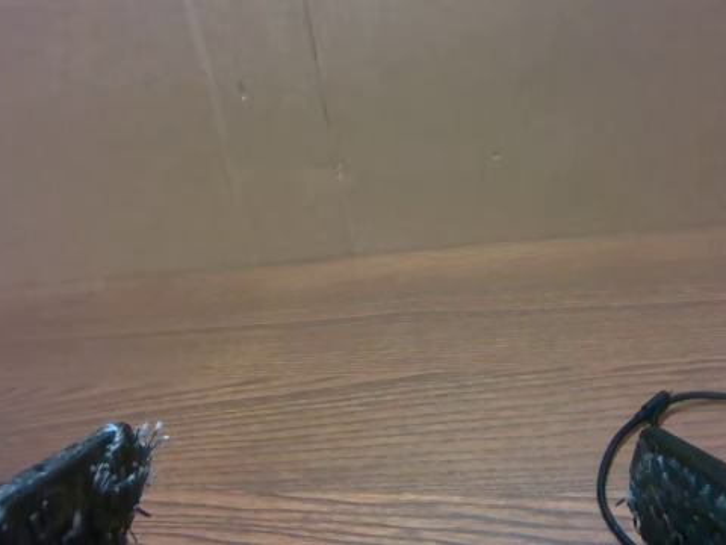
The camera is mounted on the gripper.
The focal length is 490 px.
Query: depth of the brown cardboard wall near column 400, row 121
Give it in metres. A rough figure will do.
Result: 0.58 m
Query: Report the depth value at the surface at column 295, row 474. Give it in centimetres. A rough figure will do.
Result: 34 cm
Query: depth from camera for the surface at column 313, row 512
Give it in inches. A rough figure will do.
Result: 12 in
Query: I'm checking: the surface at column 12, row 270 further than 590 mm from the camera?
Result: Yes
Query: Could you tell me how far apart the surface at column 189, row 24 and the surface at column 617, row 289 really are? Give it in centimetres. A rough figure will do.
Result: 56 cm
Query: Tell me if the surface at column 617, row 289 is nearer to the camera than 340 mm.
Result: No
